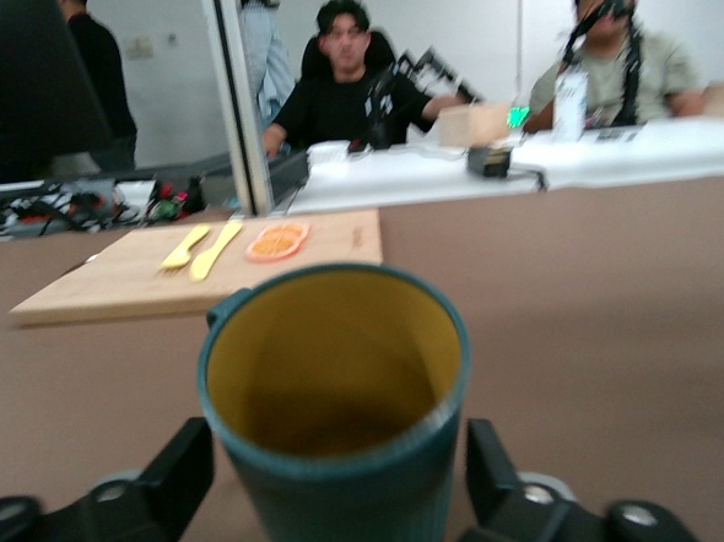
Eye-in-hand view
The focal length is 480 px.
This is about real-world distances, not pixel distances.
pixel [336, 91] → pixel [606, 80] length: 97 cm.
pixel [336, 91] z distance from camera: 189 cm.
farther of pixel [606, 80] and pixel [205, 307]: Pixel [606, 80].
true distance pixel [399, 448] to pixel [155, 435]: 20 cm.
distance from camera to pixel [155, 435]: 26 cm.
